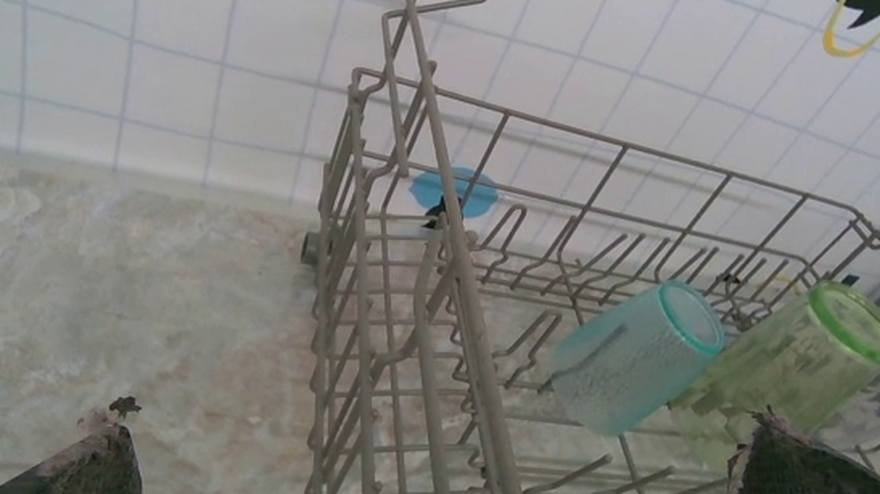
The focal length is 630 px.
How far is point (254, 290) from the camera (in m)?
0.479
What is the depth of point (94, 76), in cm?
49.4
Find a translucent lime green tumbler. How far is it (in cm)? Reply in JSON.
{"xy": [819, 349], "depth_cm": 38.2}
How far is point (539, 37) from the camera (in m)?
0.533
